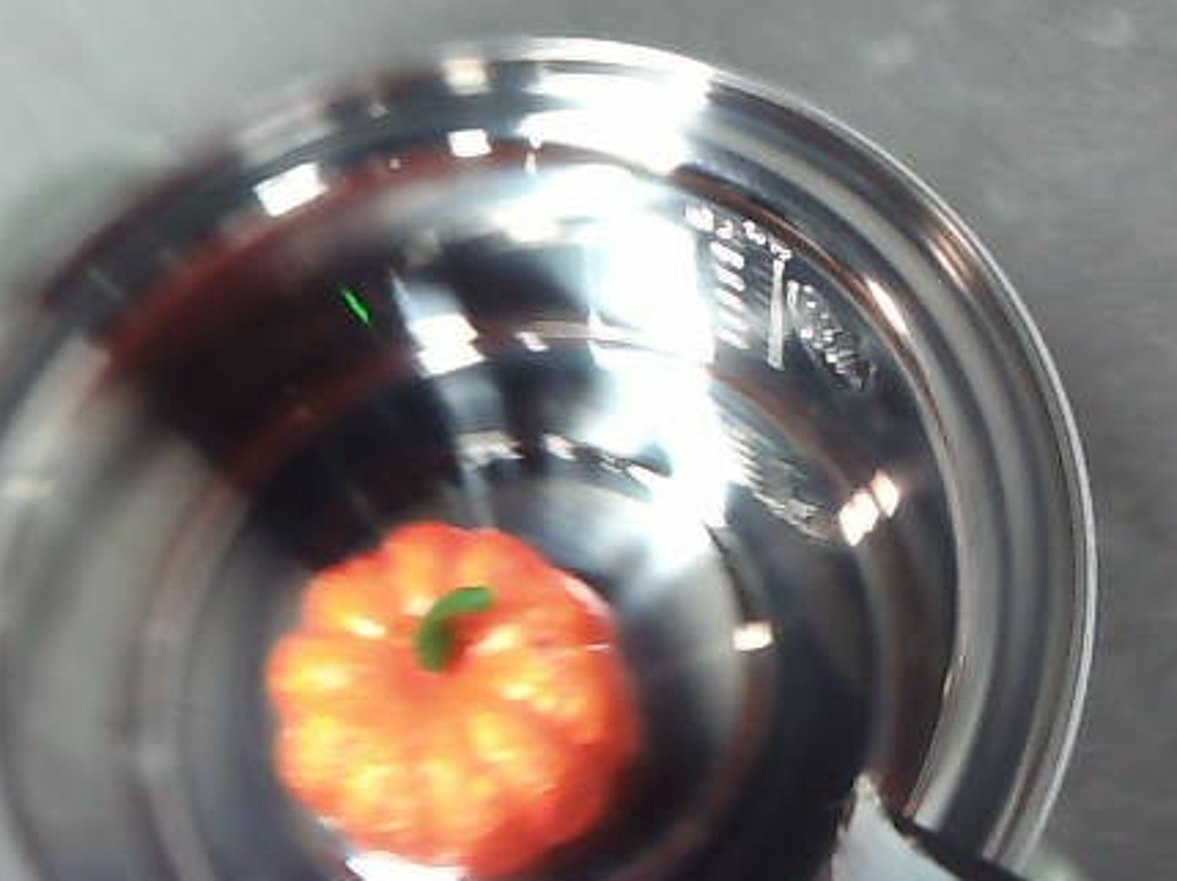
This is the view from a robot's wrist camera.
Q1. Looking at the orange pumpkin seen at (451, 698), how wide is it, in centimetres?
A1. About 9.1 centimetres, judging by the image.

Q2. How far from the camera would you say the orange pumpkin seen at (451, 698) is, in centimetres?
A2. It's about 28.0 centimetres away.

